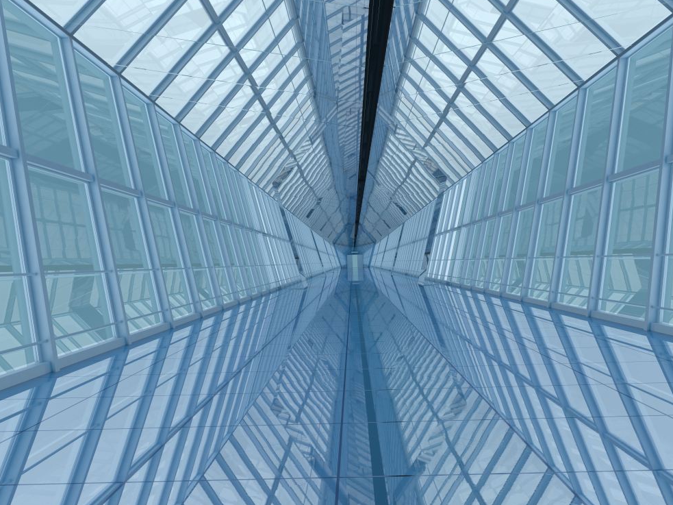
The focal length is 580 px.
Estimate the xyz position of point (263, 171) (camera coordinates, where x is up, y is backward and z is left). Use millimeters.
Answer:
(2898, -21563, 2687)

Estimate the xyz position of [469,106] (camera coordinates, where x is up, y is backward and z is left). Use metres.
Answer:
(2.92, -11.71, -2.76)

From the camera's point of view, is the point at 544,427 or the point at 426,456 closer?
the point at 426,456

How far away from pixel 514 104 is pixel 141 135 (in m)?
23.9

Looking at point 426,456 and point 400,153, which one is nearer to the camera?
point 426,456

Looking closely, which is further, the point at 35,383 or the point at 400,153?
the point at 400,153

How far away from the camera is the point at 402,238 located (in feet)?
144

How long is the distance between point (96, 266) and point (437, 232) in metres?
16.4

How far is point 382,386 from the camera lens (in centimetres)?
521

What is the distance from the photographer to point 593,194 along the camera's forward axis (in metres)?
29.8

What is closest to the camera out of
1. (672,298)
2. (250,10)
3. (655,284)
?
(250,10)

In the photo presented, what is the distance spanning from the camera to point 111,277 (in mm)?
8438

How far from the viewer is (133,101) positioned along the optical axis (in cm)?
3305

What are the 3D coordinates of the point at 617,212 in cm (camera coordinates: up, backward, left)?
(201, -3007, -1419)

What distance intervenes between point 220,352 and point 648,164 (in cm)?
666

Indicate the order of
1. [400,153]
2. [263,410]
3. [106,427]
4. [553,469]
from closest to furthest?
1. [553,469]
2. [106,427]
3. [263,410]
4. [400,153]

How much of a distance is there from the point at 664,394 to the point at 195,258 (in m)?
23.2

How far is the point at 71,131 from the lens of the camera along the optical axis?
33750 millimetres

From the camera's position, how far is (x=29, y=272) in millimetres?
6444

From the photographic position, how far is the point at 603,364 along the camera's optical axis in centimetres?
589

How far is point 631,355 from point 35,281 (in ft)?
20.1

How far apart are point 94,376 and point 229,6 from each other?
4041 mm

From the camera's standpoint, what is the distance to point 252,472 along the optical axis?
3262mm
